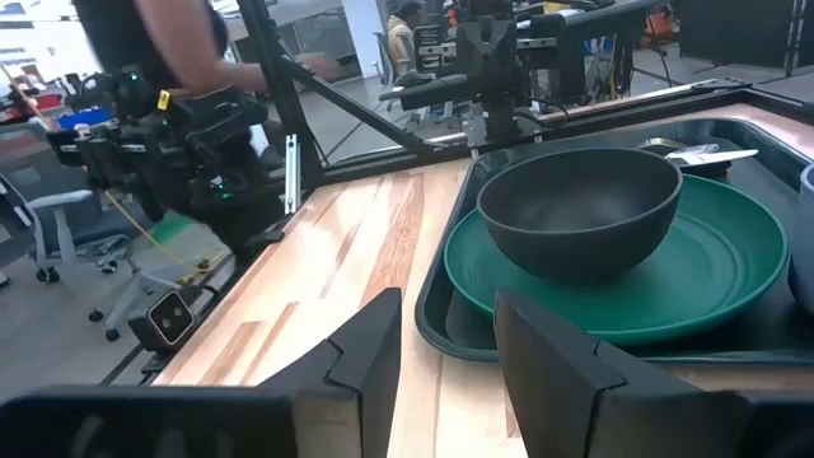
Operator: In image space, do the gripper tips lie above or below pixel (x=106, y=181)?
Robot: Below.
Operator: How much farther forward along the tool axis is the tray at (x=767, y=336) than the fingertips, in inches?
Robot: 4.8 in.
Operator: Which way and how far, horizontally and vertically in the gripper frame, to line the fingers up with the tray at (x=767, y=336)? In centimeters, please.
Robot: 21.5 cm right, then 9.6 cm down.
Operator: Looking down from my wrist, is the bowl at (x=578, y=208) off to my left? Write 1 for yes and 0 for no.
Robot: 0
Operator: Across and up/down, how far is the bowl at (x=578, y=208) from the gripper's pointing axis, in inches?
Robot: 6.5 in right, then 2.8 in down.
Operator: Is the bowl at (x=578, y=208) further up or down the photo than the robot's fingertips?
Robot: Up.
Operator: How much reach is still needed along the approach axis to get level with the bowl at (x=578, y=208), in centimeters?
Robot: 31.1 cm.
